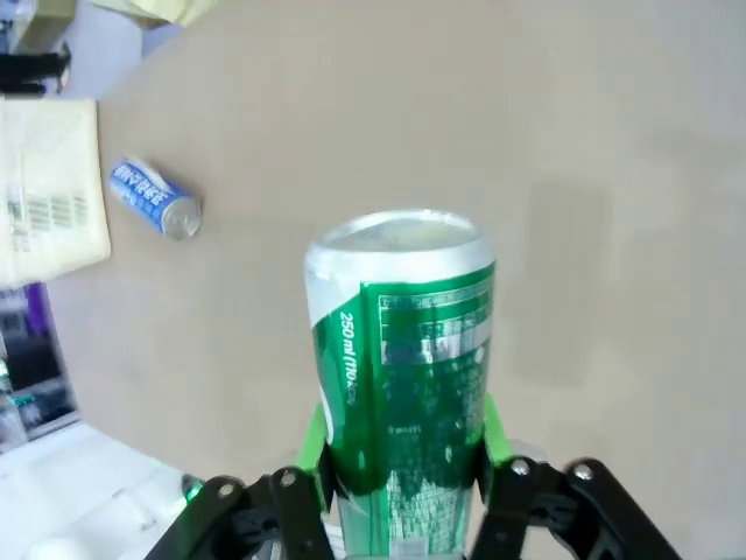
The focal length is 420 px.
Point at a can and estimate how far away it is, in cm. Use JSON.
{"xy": [400, 280], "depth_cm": 10.7}
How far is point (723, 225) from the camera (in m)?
0.213
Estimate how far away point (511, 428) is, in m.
0.315
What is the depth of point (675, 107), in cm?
21.3
